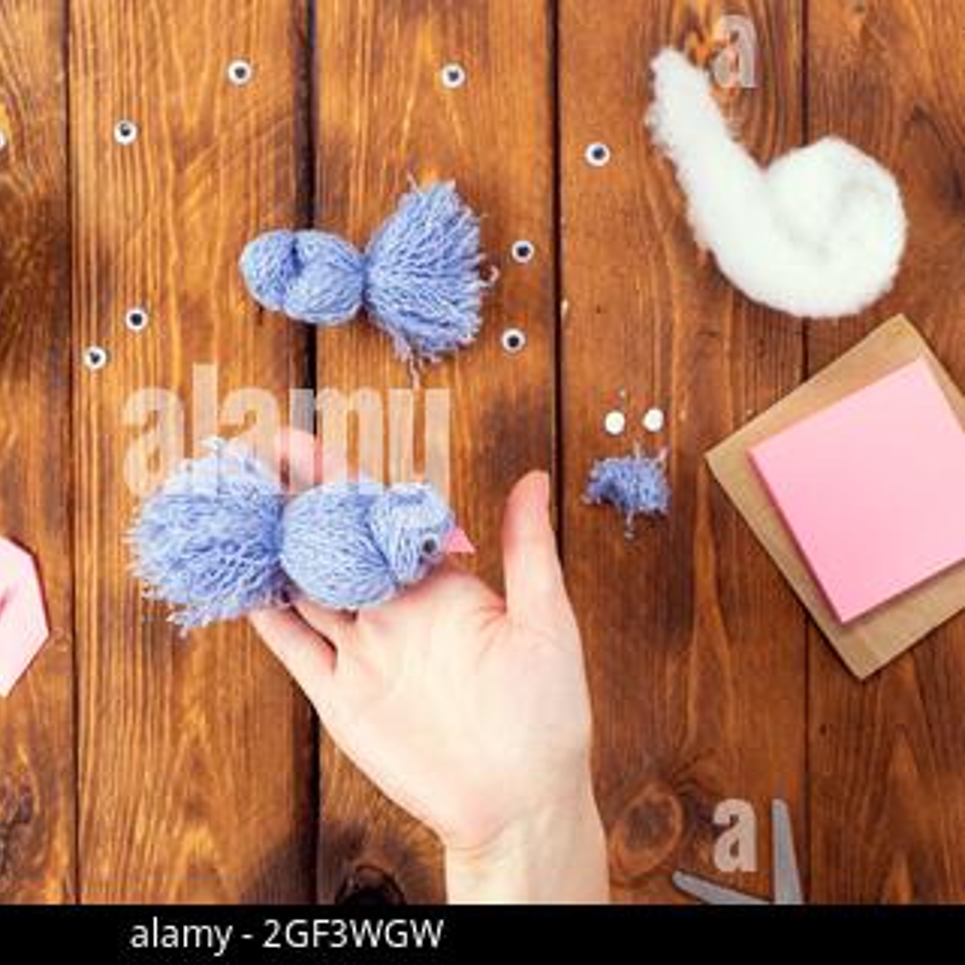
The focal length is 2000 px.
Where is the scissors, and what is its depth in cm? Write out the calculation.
Position in the image: (779, 873)
Edge pixels: (698, 900), (794, 851)
Apparent size = √((794 − 698)² + (900 − 851)²) = 108 px
True size ≈ 4.2 cm
Depth = focal length × true size / apparent size = 2000 × 4.2 / 108 = 77.8 cm
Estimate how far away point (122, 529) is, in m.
0.79
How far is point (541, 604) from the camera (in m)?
0.68
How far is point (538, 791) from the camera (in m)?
0.68
